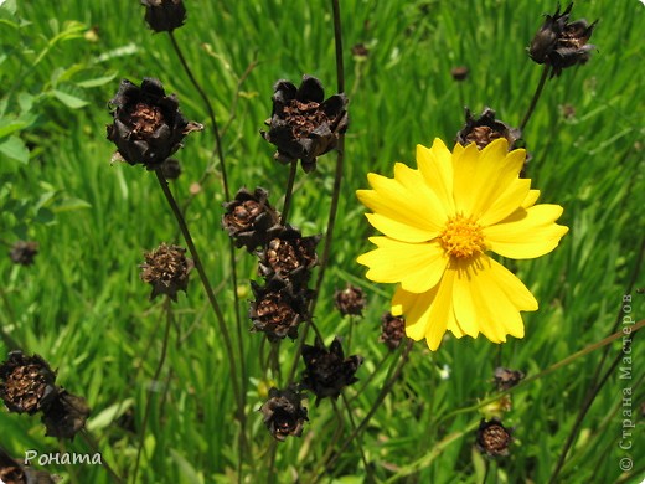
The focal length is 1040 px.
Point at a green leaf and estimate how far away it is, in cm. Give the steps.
Location: (109, 415)
Edge pixels: (87, 428), (133, 398)
Size in pixels = √((133 − 87)² + (428 − 398)²) = 55 px
Real size ≈ 1.9 cm
Distance from the camera = focal length × real size / size in pixels = 1040 × 1.9 / 55 = 35.9 cm
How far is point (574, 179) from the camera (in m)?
0.440
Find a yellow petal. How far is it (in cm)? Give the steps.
Location: (404, 263)
Edge pixels: (357, 258), (444, 268)
Size in pixels = √((444 − 357)² + (268 − 258)²) = 88 px
Real size ≈ 2.2 cm
Distance from the camera = focal length × real size / size in pixels = 1040 × 2.2 / 88 = 26.0 cm
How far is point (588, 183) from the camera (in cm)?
44.8
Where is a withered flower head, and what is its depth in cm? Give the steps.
Location: (305, 122)
Edge pixels: (293, 160), (316, 80)
Size in pixels = √((316 − 293)² + (160 − 80)²) = 83 px
Real size ≈ 1.9 cm
Distance from the camera = focal length × real size / size in pixels = 1040 × 1.9 / 83 = 23.8 cm
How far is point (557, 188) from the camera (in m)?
0.443
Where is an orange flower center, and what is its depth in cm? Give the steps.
Location: (462, 237)
Edge pixels: (444, 228), (484, 250)
Size in pixels = √((484 − 444)² + (250 − 228)²) = 46 px
Real size ≈ 1.2 cm
Distance from the camera = focal length × real size / size in pixels = 1040 × 1.2 / 46 = 27.1 cm
